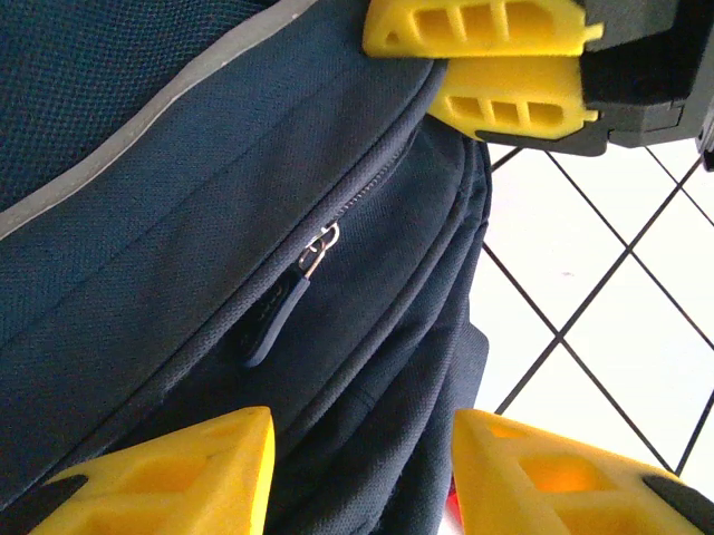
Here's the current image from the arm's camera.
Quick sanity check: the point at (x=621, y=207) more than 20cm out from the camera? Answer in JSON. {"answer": true}
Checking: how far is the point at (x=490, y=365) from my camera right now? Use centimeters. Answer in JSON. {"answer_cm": 22.9}
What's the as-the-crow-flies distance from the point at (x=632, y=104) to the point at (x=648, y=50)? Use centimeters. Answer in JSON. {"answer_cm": 1.4}
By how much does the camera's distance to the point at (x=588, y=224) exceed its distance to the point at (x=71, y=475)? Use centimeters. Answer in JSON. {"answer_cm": 22.9}
